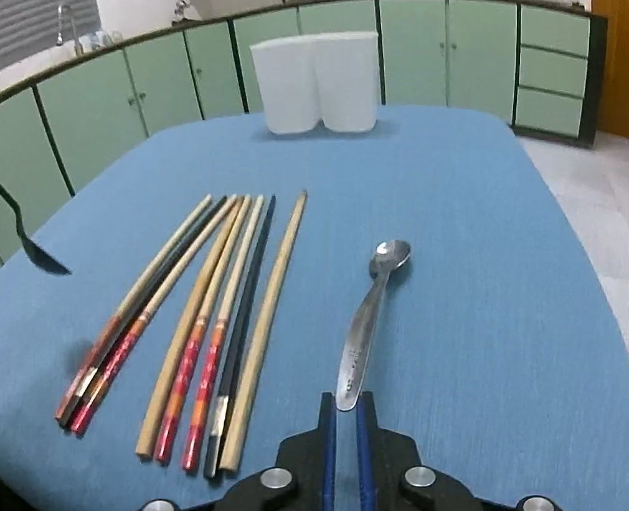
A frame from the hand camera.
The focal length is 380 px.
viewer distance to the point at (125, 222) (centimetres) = 35.0
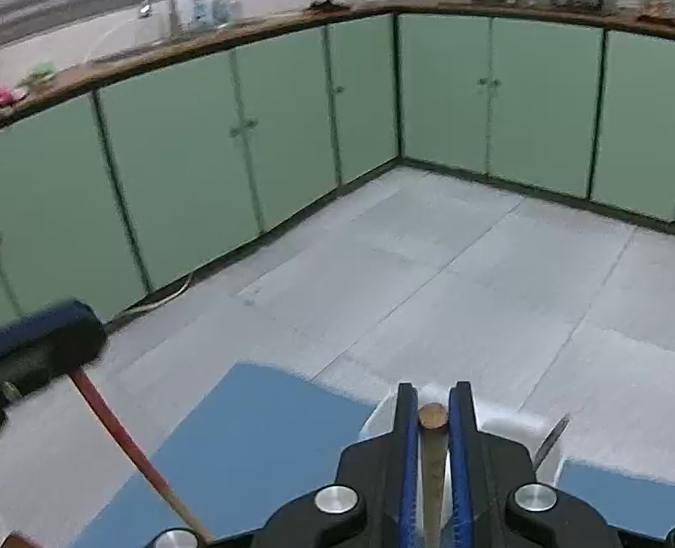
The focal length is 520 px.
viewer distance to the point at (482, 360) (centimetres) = 131.6
